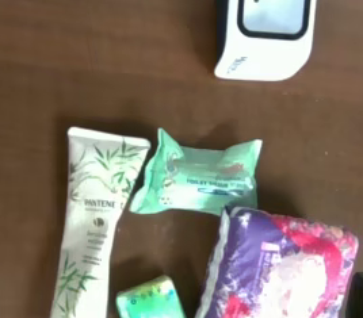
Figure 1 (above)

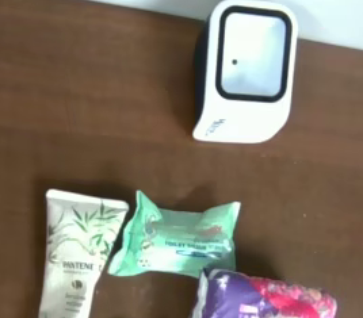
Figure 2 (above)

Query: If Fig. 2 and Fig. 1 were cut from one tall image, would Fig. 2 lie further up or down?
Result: up
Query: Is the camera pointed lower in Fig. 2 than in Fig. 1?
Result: no
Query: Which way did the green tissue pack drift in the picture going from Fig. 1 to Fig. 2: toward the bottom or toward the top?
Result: toward the bottom
